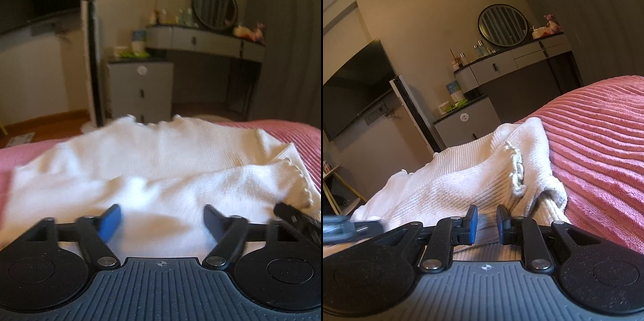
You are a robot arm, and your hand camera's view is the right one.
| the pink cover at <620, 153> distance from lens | 12.0 centimeters |
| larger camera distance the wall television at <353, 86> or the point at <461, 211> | the wall television at <353, 86> |
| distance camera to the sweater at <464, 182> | 17.4 centimeters |
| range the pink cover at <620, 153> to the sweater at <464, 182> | 14.3 centimeters |
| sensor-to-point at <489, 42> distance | 127.4 centimeters |
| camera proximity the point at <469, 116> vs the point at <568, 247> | the point at <568, 247> |
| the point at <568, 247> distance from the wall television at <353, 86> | 187.3 centimeters |
